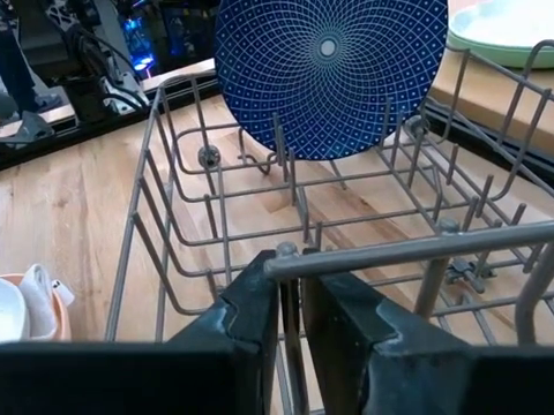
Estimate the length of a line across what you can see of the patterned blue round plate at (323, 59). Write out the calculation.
Physical size ≈ 19.4 cm
Edges: (218, 80), (432, 80)
Size in the image = 432 - 218 = 214 px
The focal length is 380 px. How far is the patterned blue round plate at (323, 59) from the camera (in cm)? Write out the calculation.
Depth = focal length * physical size / size in the image = 380 * 19.4 / 214 = 34.4 cm
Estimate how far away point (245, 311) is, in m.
0.069
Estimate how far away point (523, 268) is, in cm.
28.6
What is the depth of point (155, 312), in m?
0.319
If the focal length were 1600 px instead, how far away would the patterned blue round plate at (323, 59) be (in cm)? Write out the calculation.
Depth = focal length * physical size / size in the image = 1600 * 19.4 / 214 = 145.0 cm
